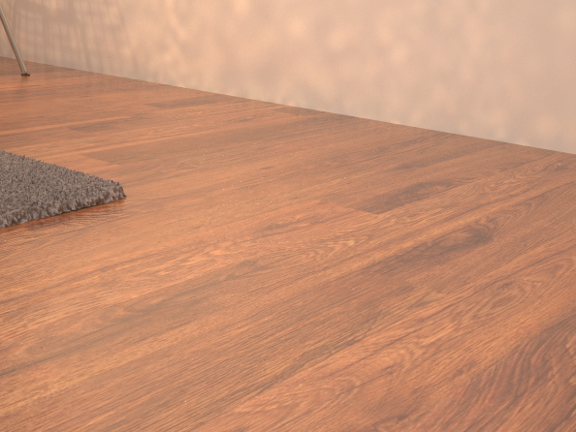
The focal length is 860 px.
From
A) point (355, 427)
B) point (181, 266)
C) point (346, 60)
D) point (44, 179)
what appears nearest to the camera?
point (355, 427)

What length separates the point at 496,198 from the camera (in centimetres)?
142

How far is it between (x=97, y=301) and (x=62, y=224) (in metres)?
0.30

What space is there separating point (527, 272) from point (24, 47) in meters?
2.35

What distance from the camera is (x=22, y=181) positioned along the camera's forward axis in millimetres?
1331

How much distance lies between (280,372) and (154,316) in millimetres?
182

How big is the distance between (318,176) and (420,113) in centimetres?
60

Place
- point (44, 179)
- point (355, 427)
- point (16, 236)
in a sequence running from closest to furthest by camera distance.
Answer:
point (355, 427), point (16, 236), point (44, 179)

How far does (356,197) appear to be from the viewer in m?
1.39

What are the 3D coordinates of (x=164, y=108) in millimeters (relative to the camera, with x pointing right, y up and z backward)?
(-305, 268, -2169)

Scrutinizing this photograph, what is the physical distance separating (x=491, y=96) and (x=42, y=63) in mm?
1658

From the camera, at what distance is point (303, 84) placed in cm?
224

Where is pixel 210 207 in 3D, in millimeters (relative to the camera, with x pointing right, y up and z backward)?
(-116, 12, -1305)

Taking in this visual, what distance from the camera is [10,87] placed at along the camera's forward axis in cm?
239

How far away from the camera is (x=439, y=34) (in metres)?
1.96

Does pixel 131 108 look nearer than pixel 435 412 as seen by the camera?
No

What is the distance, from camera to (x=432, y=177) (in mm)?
1544

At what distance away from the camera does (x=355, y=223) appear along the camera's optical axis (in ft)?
4.10

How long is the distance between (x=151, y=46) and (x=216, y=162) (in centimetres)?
109

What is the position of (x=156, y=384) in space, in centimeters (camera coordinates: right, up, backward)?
(-11, -15, -75)

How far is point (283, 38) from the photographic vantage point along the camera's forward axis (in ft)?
7.40

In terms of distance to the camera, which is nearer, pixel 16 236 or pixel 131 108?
pixel 16 236

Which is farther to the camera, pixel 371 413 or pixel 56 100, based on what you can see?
pixel 56 100
